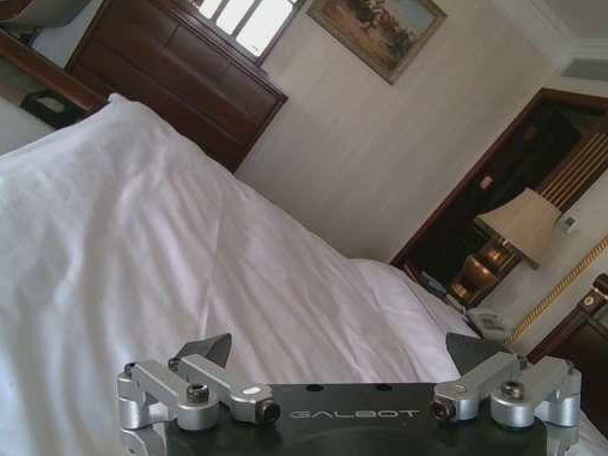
Depth to point (169, 103), please. Answer in m. Answer in JSON. -> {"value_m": 2.93}
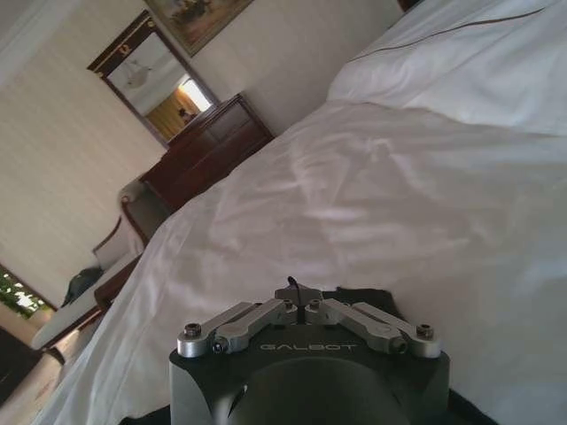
Depth to point (542, 321), please. Answer in m. Answer in JSON. -> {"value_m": 0.21}
